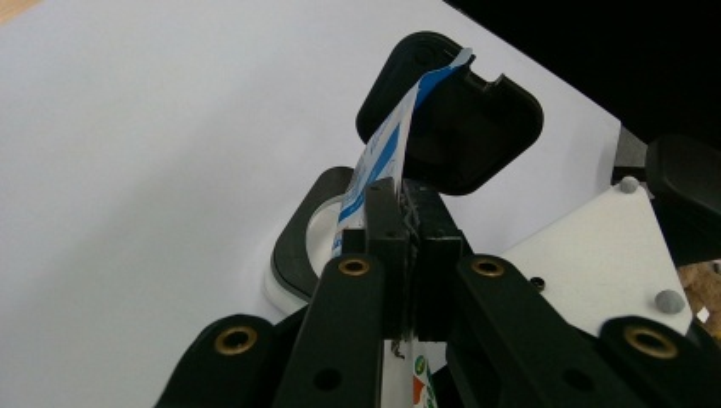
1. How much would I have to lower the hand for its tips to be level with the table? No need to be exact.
16 cm
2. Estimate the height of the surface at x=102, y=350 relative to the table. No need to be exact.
0 cm
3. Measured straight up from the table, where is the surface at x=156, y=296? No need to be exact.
0 cm
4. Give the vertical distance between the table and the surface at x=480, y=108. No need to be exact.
15 cm
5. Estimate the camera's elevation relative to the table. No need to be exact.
26 cm
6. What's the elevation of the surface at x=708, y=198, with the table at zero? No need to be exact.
6 cm
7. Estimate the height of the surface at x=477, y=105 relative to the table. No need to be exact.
15 cm
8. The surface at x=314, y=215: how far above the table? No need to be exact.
8 cm
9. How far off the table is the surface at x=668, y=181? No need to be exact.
5 cm
